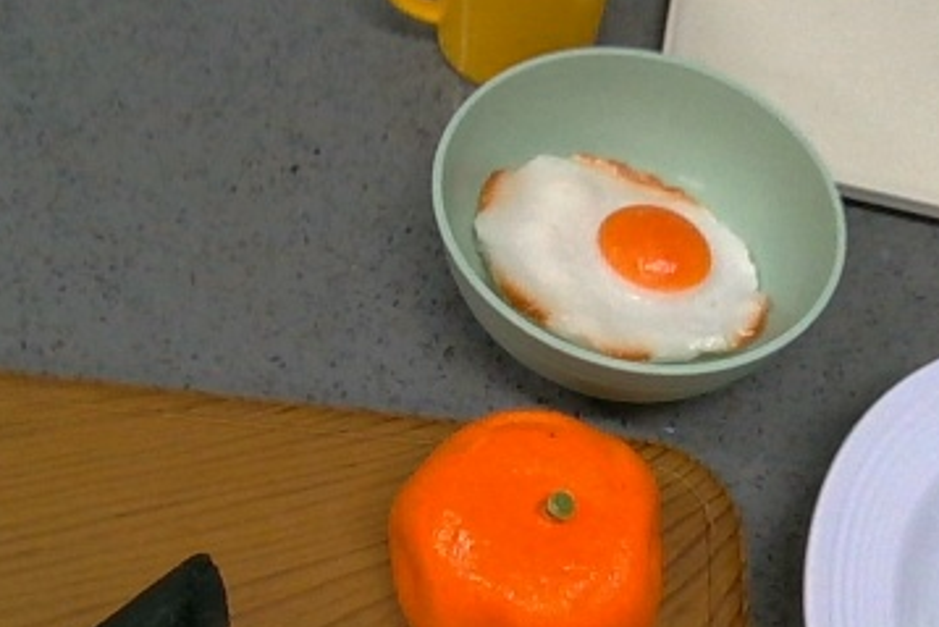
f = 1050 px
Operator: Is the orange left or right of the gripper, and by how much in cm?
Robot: left by 1.8 cm
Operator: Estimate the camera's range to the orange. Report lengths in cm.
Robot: ~25.4 cm
